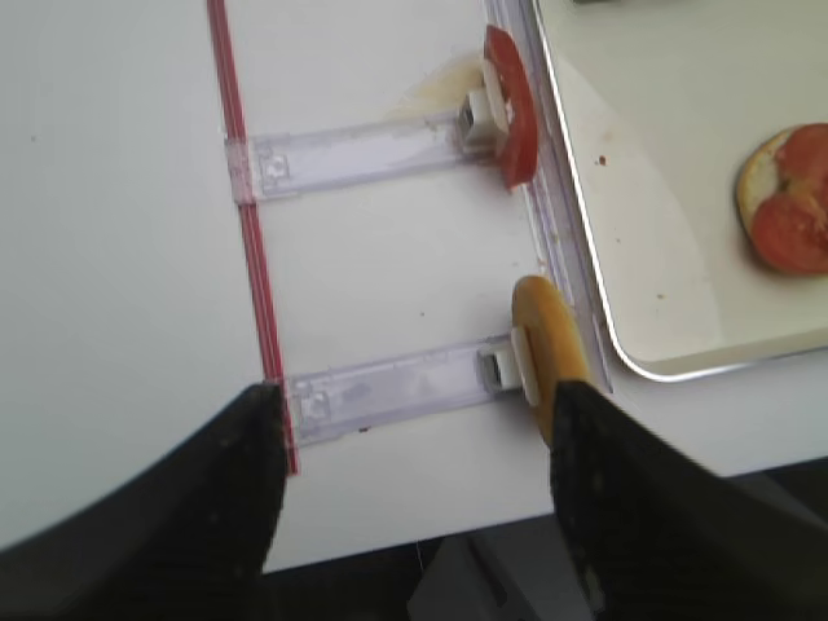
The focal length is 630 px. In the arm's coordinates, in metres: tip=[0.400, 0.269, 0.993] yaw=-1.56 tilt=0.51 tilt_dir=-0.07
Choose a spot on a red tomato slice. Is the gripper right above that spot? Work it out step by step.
Red tomato slice: pixel (789, 236)
Going straight down, the gripper lands at: (394, 387)
Error right in the image ≈ 0.217 m
Error up in the image ≈ 0.082 m
Image right, in the arm's axes = (cos(yaw), sin(yaw)) = (cos(-1.56), sin(-1.56)) = (0.011, -1.000)
Image up, in the arm's axes = (-sin(yaw), cos(yaw)) = (1.000, 0.011)
Move = error right × image right + error up × image up = 0.217 × (0.011, -1.000) + 0.082 × (1.000, 0.011) = (0.084, -0.216) m
Goal = tip + move = (0.400, 0.269) + (0.084, -0.216) = (0.484, 0.053) m
Distance to move = √(0.084² + (-0.216)²) = 0.232 m
Lined up (within 0.02 m)? 0.232 ≥ 0.02, so no
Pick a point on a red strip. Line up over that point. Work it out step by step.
Red strip: pixel (223, 51)
Going straight down, the gripper lands at: (394, 387)
Error right in the image ≈ -0.101 m
Error up in the image ≈ 0.197 m
Image right, in the arm's axes = (cos(yaw), sin(yaw)) = (cos(-1.56), sin(-1.56)) = (0.011, -1.000)
Image up, in the arm's axes = (-sin(yaw), cos(yaw)) = (1.000, 0.011)
Move = error right × image right + error up × image up = -0.101 × (0.011, -1.000) + 0.197 × (1.000, 0.011) = (0.196, 0.103) m
Goal = tip + move = (0.400, 0.269) + (0.196, 0.103) = (0.596, 0.372) m
Distance to move = √(0.196² + 0.103²) = 0.221 m
Lined up before moving (within 0.02 m)? 0.221 ≥ 0.02, so no
